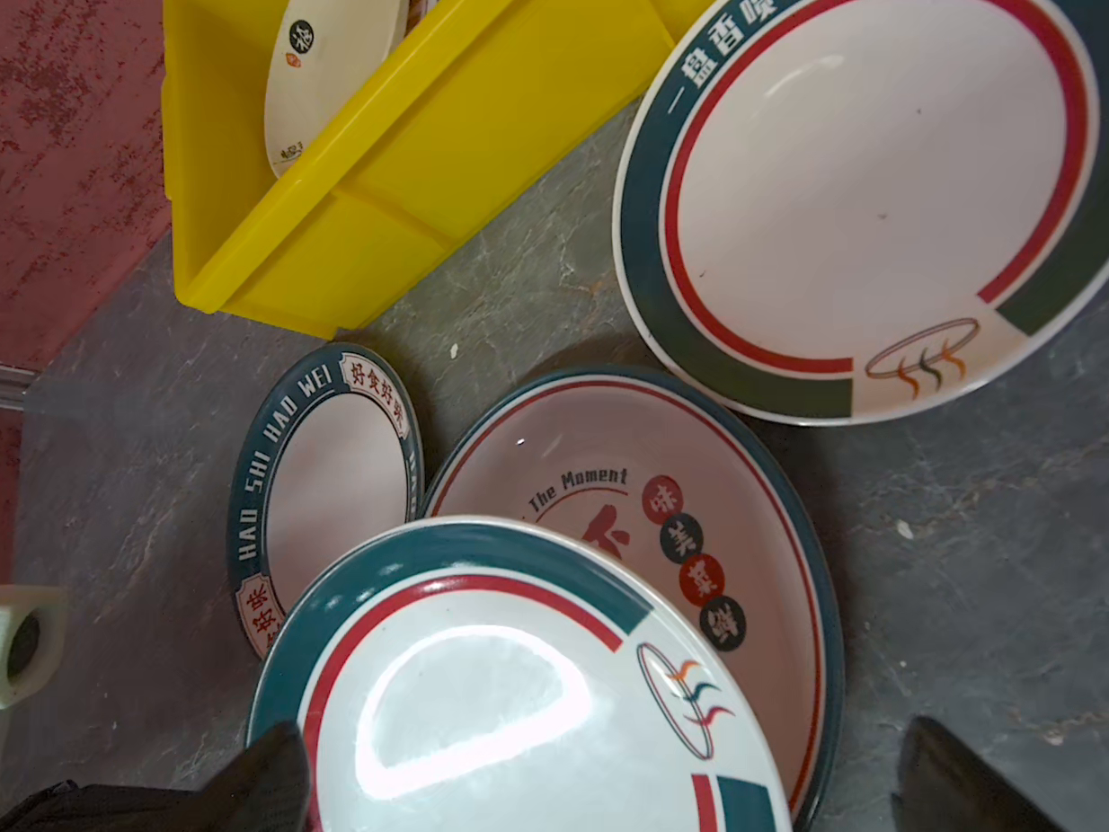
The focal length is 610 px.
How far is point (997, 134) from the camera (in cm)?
19.8
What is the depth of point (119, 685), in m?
0.476
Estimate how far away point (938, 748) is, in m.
0.088
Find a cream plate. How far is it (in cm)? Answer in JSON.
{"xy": [607, 455], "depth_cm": 25.4}
